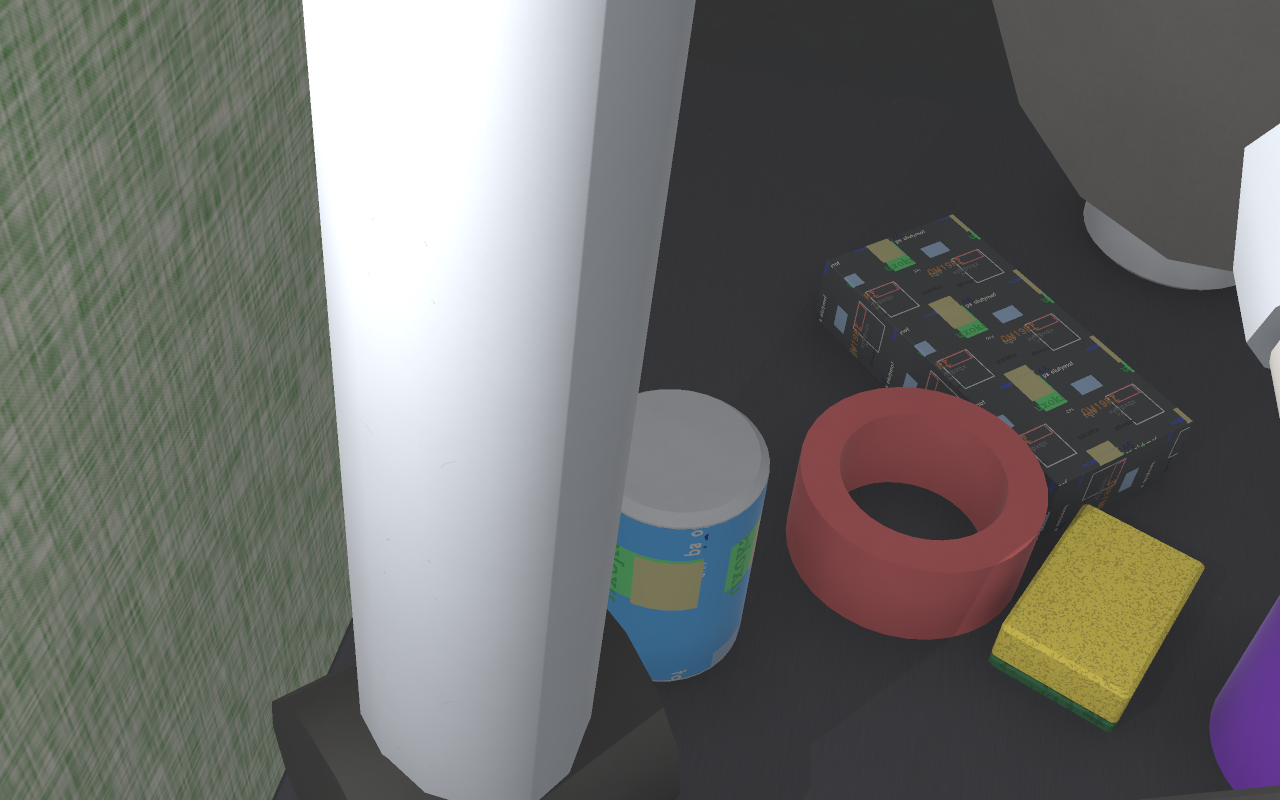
<question>Determine whether the can located at <687, 530> or the box located at <1002, 360> is closer to the camera.</question>
<answer>the can</answer>
<question>the depth at the sponge located at <1095, 616> (cm)? A rough figure will do. Don't use digits.</question>
<answer>sixty-three centimetres</answer>
<question>Camera-to-pixel <1090, 450> range (cm)? A rough figure will do. Don't use digits.</question>
<answer>sixty-nine centimetres</answer>
<question>in the picture how much farther away pixel <1207, 682> is than pixel <1073, 152>
Measure in cm. A rough figure will do. Don't use digits.</question>
<answer>thirty-eight centimetres</answer>
<question>Depth check: which is nearer the camera, pixel <547, 783> or pixel <626, 157>?</question>
<answer>pixel <626, 157></answer>
<question>What's the camera's distance to pixel <307, 2> (cm)? A rough figure will do. Don't use digits.</question>
<answer>twenty-six centimetres</answer>
<question>I'm wondering how far the can located at <687, 530> is from pixel <1090, 450>. Measure in cm. A rough figure will do. Don't use digits.</question>
<answer>twenty-four centimetres</answer>
